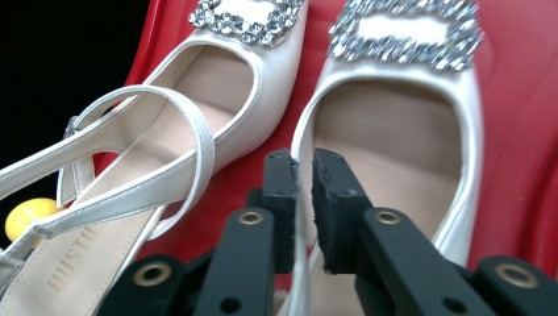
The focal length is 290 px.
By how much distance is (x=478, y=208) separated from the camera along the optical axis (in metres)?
0.133

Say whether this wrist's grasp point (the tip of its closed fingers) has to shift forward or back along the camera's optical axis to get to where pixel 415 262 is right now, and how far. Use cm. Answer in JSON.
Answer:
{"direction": "back", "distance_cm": 5.6}

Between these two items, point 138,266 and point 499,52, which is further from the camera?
point 499,52

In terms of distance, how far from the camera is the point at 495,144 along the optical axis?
5.26 inches

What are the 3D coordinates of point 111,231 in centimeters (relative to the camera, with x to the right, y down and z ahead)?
(-7.8, 3.4, 13.3)

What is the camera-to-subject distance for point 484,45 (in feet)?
0.467

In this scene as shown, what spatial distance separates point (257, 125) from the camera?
0.150m

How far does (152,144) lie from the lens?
0.164 meters

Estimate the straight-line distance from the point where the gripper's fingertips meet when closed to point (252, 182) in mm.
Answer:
67

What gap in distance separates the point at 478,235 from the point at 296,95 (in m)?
0.117

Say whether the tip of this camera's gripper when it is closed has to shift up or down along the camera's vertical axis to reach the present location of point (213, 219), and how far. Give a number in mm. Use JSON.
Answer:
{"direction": "down", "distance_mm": 29}

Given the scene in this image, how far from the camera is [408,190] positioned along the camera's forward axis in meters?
0.139

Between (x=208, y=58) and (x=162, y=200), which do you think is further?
(x=208, y=58)

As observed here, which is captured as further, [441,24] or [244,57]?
[244,57]

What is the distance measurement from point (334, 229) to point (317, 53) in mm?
126

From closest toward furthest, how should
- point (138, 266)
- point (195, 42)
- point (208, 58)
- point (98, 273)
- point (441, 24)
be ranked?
point (138, 266) → point (441, 24) → point (98, 273) → point (195, 42) → point (208, 58)

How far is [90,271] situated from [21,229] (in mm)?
72

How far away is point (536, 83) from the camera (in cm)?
13.1

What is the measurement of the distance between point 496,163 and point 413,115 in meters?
0.043

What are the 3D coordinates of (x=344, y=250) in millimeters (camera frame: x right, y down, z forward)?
(18, 26, 79)

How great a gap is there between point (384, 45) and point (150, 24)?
0.176m

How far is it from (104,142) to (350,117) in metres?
0.133

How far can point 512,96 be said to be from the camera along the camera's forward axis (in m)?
0.134

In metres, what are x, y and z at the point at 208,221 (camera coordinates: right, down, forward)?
(-0.043, 0.040, 0.178)

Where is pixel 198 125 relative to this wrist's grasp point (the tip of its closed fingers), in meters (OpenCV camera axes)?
(-0.042, -0.022, 0.004)

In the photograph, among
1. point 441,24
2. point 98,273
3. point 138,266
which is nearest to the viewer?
point 138,266

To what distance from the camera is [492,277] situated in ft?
0.177
